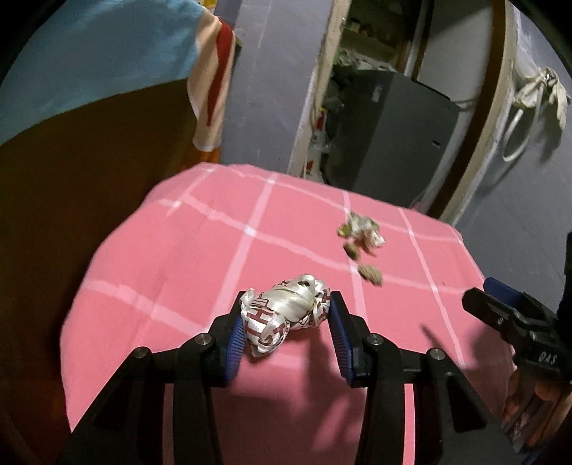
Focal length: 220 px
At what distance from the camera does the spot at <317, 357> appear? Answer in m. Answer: Depth: 0.125 m.
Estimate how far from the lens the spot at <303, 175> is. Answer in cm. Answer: 66.8 cm or so.
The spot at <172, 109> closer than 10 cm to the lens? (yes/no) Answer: no
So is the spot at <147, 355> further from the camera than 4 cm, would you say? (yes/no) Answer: yes
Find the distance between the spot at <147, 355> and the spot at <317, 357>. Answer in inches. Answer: Roughly 4.0 in.
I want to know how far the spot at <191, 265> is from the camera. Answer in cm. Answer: Maybe 14.3 cm.
